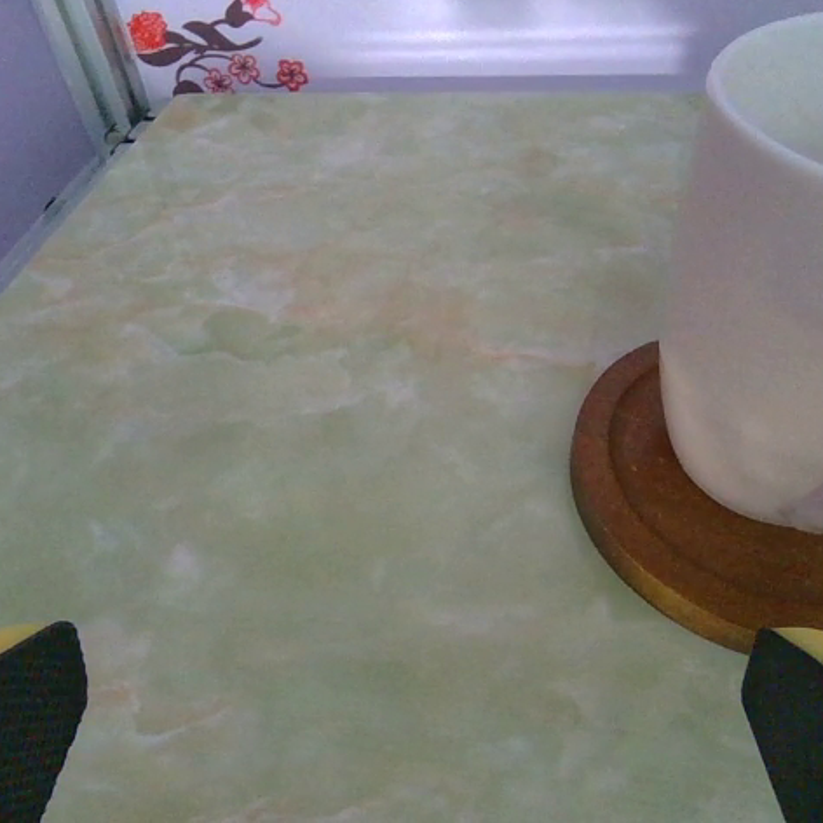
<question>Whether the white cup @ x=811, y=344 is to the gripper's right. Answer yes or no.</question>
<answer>yes</answer>
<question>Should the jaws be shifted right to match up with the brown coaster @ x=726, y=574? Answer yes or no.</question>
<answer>yes</answer>
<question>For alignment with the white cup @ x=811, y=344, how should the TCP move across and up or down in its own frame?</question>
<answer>right by 7.1 cm, then up by 2.3 cm</answer>
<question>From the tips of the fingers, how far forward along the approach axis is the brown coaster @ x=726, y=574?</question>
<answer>approx. 5.9 cm</answer>
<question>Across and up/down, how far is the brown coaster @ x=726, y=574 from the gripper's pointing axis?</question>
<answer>right by 7.8 cm, then down by 4.7 cm</answer>
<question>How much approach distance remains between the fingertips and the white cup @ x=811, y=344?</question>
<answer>approx. 4.4 cm</answer>
